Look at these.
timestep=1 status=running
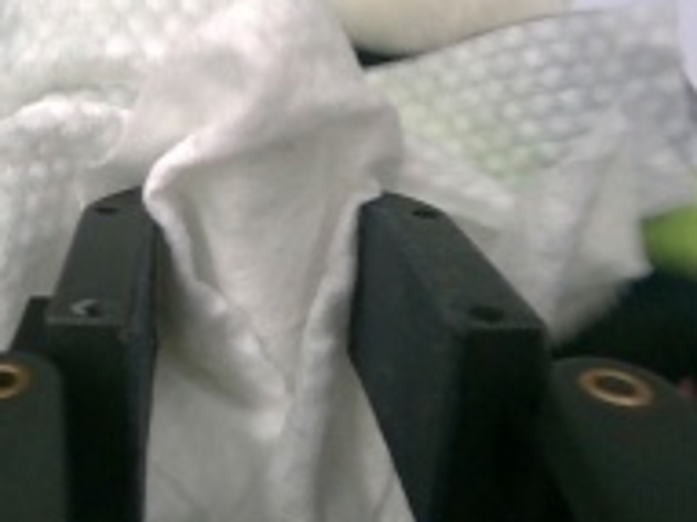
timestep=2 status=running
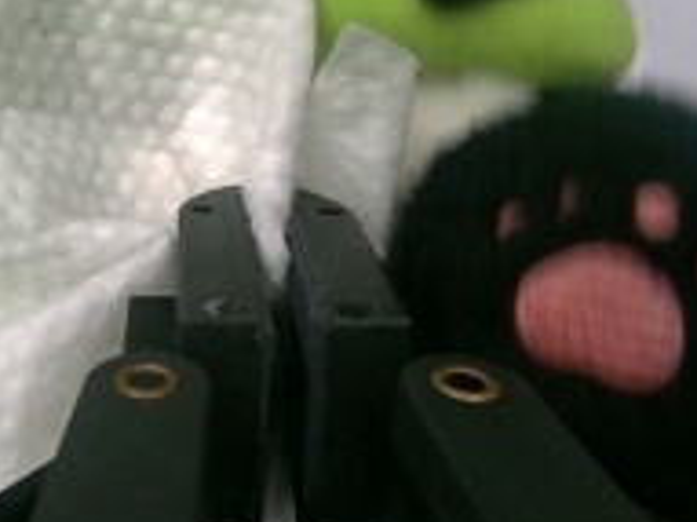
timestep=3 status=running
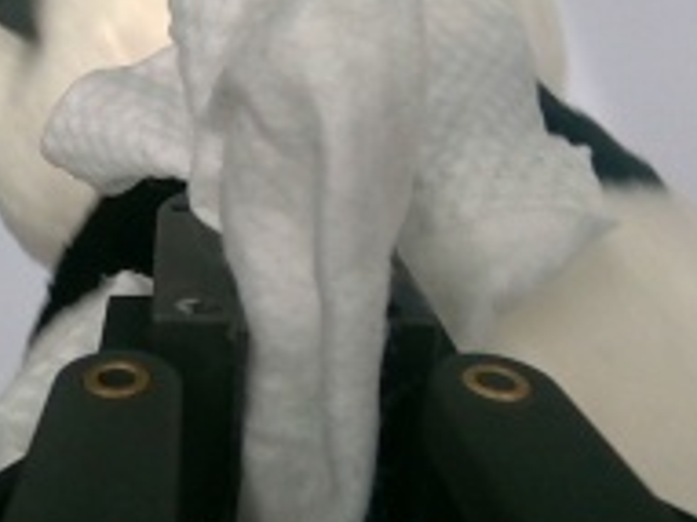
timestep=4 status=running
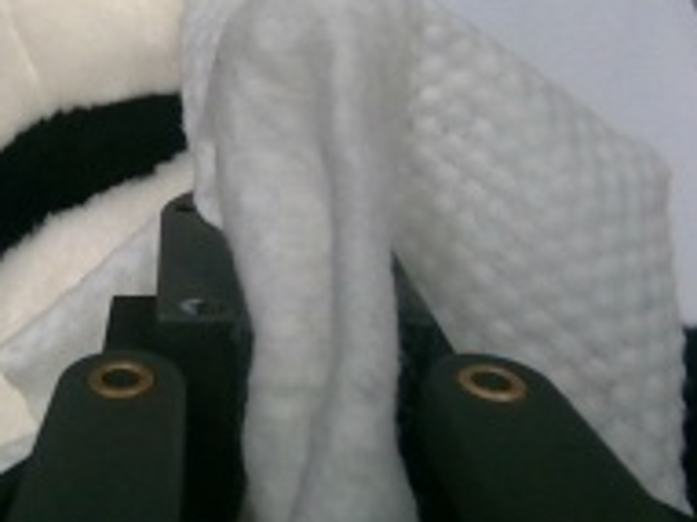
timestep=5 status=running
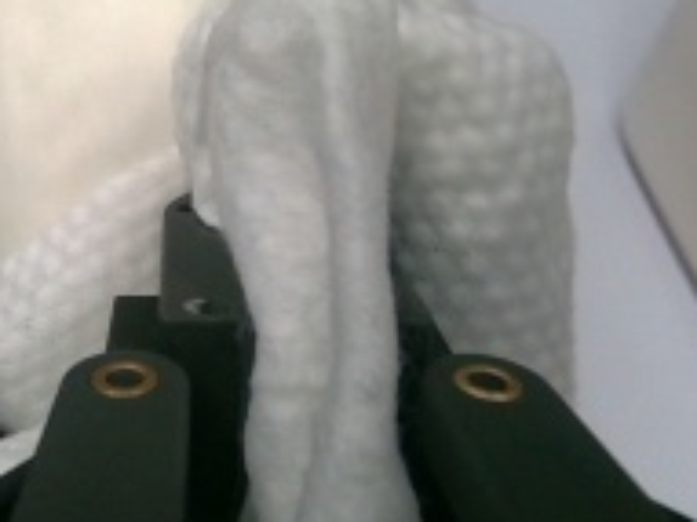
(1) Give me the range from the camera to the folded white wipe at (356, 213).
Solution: 8.1cm.
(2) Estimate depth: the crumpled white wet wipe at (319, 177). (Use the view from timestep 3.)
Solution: 7.1cm.
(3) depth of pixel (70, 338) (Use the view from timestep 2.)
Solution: 9.2cm.
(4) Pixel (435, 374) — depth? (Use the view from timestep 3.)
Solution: 7.8cm.
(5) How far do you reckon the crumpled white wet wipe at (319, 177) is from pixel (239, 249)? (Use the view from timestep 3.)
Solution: 1.4cm.
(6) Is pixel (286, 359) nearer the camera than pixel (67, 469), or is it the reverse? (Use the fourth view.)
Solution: Pixel (67, 469).
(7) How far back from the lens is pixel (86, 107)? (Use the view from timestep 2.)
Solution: 12.6cm.
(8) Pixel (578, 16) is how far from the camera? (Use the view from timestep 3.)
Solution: 27.4cm.
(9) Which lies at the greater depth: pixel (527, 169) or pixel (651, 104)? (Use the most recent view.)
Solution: Pixel (651, 104).
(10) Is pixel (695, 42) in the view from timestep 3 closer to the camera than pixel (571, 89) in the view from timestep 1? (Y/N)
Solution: N.
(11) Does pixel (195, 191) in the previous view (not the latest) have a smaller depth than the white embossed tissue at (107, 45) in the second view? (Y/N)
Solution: Y.
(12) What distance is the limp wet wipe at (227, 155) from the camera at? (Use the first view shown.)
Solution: 9.8cm.
